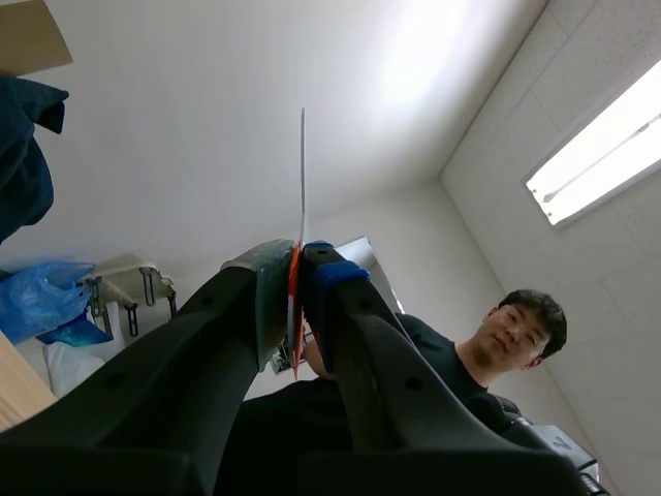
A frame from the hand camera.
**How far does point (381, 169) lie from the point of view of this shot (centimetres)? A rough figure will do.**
228 cm.

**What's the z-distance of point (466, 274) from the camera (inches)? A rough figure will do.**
103 in.

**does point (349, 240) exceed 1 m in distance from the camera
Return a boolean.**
True

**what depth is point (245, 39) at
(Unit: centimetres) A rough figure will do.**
115 cm.

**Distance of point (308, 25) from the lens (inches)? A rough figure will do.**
47 in.

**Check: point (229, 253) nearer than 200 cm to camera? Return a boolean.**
False

